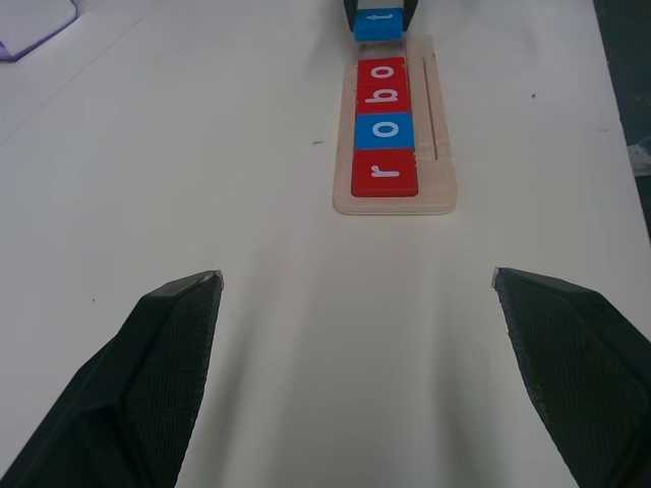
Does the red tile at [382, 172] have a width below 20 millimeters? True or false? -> false
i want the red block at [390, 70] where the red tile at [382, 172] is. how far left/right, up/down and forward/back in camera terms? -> left: 12 millimeters, down: 73 millimeters, back: 52 millimeters
